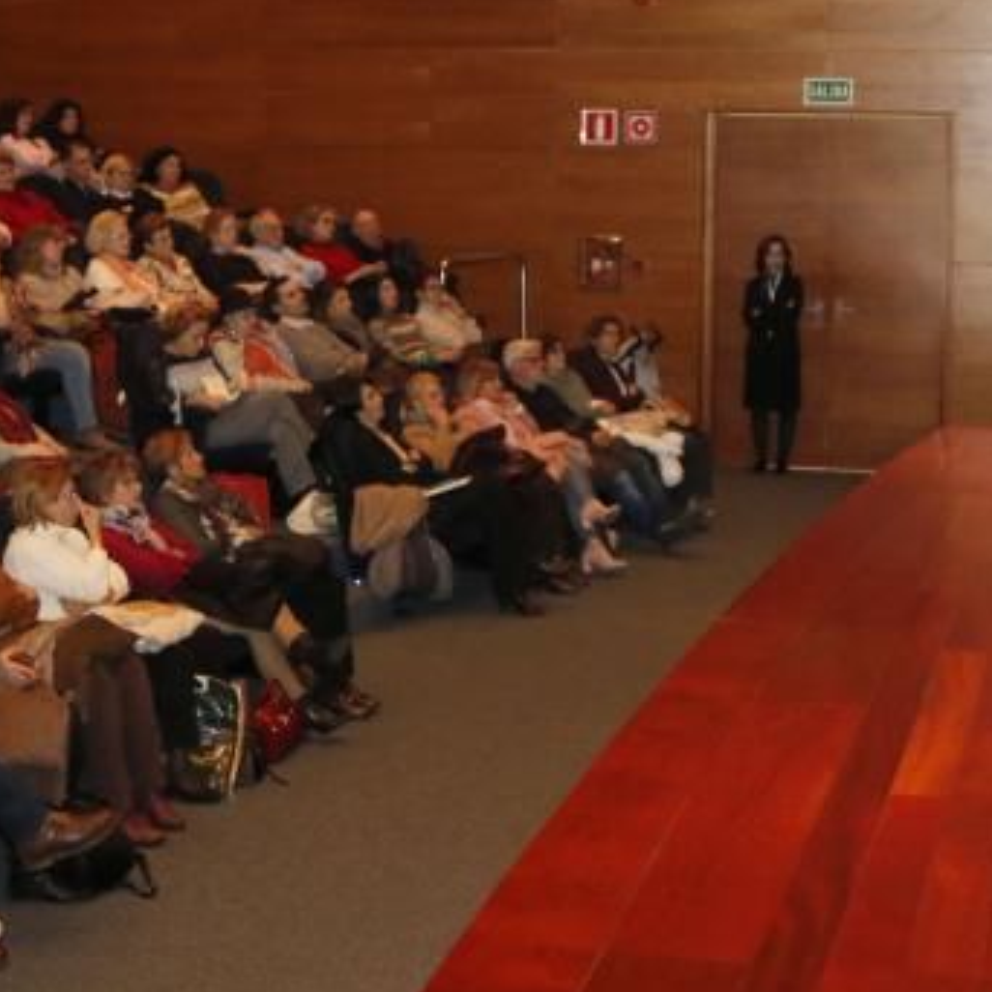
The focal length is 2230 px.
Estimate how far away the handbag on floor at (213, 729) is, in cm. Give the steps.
Edges: (231, 679), (207, 801)
Physical size: about 29.5 cm
Size in pixels = sqrt((231 - 207)^2 + (801 - 679)^2) = 124 px
Distance = focal length * physical size / size in pixels = 2230 * 29.5 / 124 = 530.5 cm
